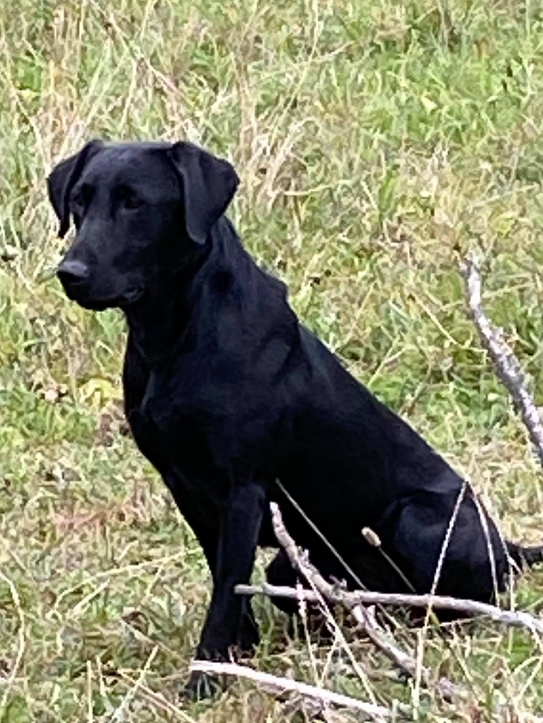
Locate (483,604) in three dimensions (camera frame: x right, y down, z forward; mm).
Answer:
(399, 458, 3328)

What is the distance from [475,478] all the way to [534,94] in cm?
281

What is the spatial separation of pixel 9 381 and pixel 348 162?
1717 millimetres

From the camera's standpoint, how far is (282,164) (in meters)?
6.47

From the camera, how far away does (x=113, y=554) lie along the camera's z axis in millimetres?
4367

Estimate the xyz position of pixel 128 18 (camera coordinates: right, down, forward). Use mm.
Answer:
(-604, -1450, 7449)

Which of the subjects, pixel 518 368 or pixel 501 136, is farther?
pixel 501 136

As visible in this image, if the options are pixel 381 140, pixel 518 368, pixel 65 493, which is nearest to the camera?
pixel 518 368

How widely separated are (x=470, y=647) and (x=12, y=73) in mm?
4471

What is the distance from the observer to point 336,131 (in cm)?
679

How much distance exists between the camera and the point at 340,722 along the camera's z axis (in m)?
3.01

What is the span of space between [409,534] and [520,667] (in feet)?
2.07

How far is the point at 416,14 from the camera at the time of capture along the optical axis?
25.9 feet

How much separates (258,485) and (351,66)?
4.08 meters

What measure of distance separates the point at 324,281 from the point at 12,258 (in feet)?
3.58

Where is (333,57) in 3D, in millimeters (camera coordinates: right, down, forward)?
(255, -1256, 7277)

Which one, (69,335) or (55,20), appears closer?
(69,335)

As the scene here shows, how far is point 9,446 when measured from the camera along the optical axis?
5141 millimetres

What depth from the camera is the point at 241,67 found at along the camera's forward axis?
7309 mm

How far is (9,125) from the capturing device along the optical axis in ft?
22.1

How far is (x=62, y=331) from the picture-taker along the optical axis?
5.80m

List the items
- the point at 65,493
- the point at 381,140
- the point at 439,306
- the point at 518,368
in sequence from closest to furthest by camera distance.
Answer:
1. the point at 518,368
2. the point at 65,493
3. the point at 439,306
4. the point at 381,140

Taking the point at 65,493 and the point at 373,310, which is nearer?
the point at 65,493
